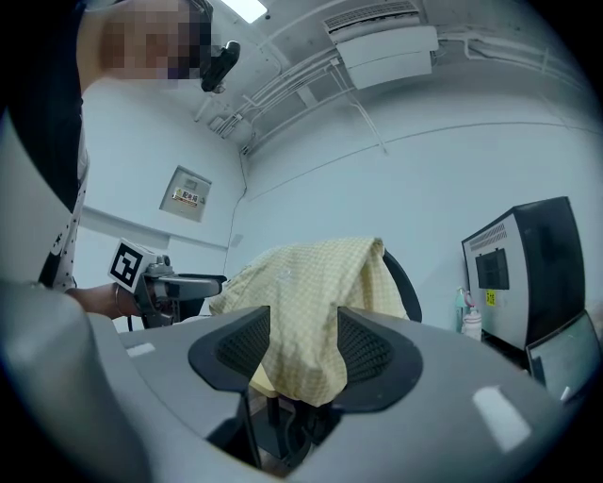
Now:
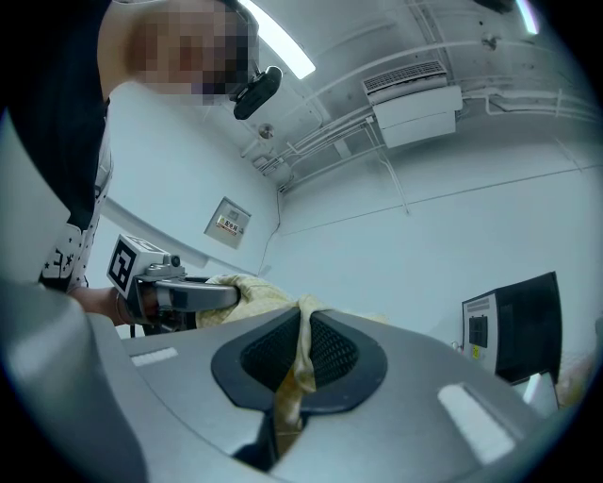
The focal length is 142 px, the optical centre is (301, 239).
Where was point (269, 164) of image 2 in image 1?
[227, 124]
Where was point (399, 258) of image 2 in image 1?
[380, 201]
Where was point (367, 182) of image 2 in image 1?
[338, 127]
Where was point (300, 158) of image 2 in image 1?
[260, 111]
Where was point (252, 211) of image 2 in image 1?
[213, 178]
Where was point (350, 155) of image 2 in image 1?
[316, 102]
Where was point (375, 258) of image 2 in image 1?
[353, 203]
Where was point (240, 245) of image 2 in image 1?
[203, 217]
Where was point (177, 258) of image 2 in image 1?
moved
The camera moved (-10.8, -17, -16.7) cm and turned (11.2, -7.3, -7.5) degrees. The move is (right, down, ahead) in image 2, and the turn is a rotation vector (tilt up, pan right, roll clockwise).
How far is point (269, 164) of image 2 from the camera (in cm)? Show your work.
In image 1: (227, 124)
Lens distortion: too large to triangulate
Depth ≈ 206.5 cm
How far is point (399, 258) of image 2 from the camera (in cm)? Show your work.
In image 1: (380, 201)
Lens distortion: too large to triangulate
Depth ≈ 100.2 cm
